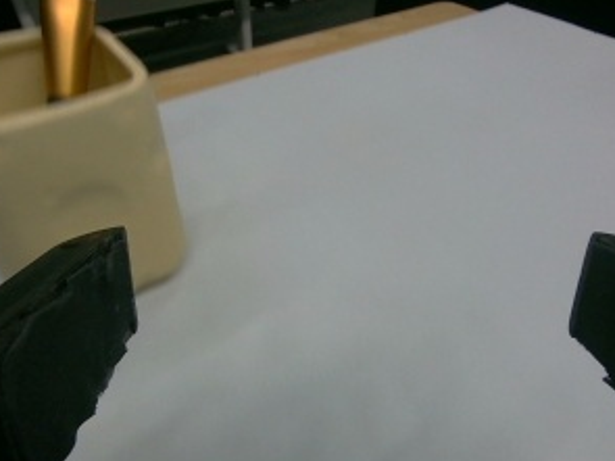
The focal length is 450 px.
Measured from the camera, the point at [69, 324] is 7 cm away.
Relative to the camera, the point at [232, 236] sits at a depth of 27 cm.
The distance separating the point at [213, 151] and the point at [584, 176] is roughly 27 cm.
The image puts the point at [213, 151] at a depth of 34 cm.
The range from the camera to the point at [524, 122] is 38 cm.
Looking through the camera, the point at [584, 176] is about 33 cm away.
